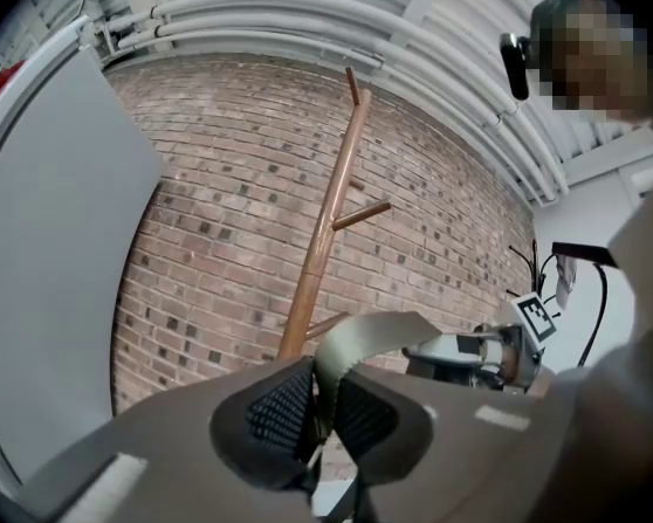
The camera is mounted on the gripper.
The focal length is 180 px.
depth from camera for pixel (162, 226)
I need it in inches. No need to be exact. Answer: 19 in.
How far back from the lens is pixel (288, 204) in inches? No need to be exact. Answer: 24 in.
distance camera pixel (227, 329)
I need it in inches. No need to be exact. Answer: 20 in.
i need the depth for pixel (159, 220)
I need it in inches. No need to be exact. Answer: 19 in.
